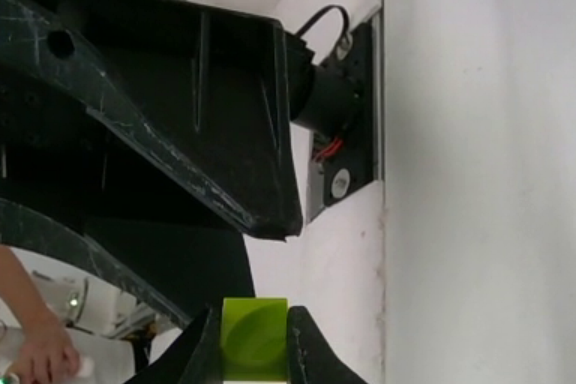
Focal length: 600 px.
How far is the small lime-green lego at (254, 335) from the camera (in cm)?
14.8
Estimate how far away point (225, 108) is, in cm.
16.4
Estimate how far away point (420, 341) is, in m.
0.442
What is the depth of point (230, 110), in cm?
16.4
